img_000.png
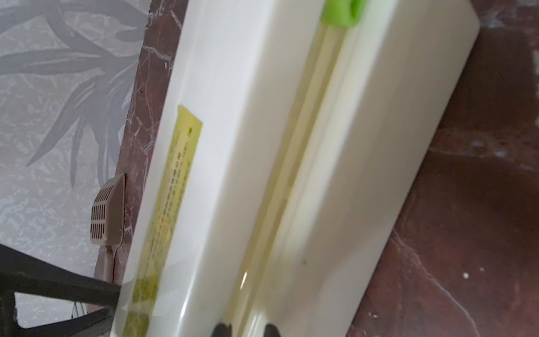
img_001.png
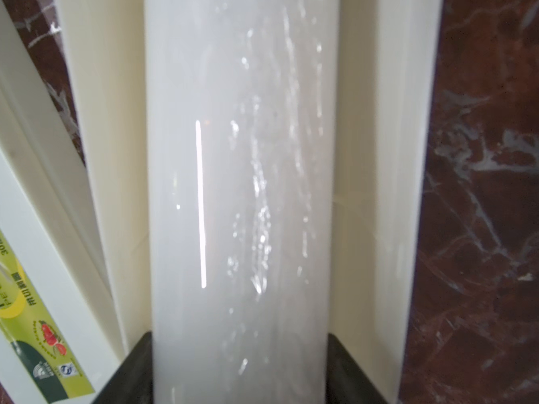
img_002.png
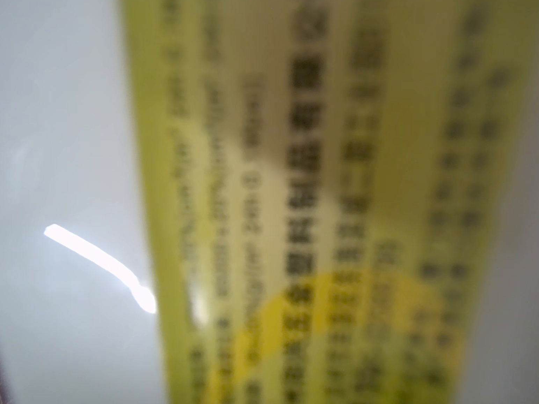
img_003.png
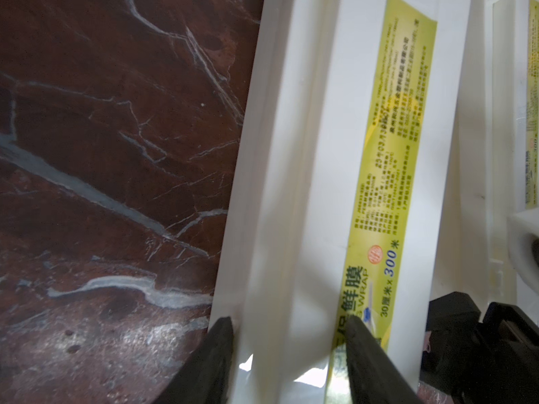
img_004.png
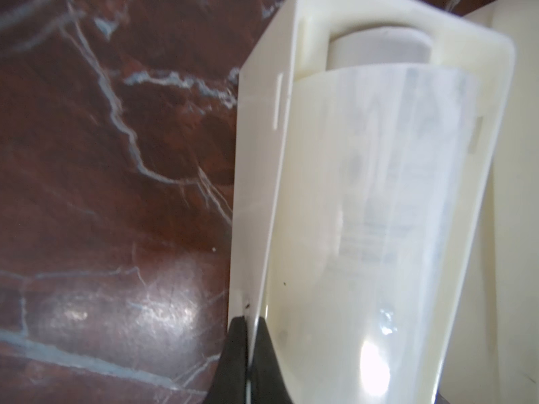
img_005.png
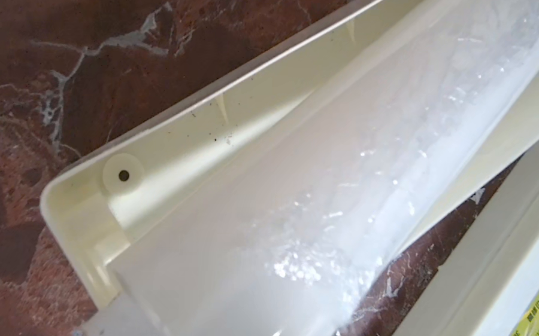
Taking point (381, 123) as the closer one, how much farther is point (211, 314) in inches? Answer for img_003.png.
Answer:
2.5 inches
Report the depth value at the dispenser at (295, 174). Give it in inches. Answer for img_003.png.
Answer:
3.6 inches
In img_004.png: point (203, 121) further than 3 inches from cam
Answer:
yes
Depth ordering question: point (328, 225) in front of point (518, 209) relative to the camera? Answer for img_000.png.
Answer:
yes
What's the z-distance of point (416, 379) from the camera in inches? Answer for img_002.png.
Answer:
1.8 inches
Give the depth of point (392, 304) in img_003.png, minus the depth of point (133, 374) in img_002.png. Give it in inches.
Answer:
2.0 inches
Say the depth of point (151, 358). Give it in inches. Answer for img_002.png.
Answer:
1.9 inches
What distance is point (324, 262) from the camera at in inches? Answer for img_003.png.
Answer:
3.5 inches
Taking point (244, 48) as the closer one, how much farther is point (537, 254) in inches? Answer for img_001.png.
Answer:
3.6 inches
